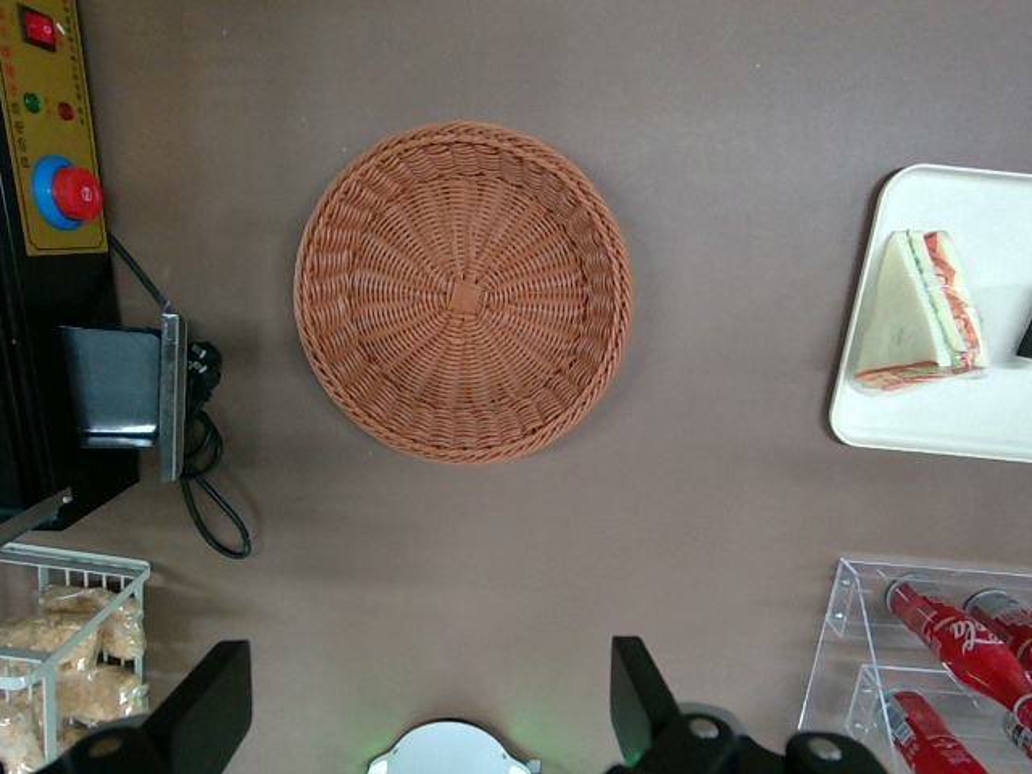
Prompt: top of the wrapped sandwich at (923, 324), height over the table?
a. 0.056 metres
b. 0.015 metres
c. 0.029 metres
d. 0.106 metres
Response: d

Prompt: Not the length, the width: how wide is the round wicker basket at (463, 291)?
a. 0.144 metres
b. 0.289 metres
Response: b

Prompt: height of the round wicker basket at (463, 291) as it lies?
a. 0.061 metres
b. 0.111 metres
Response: a

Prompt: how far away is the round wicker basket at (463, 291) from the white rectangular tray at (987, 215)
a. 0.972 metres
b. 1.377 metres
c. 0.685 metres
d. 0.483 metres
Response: d

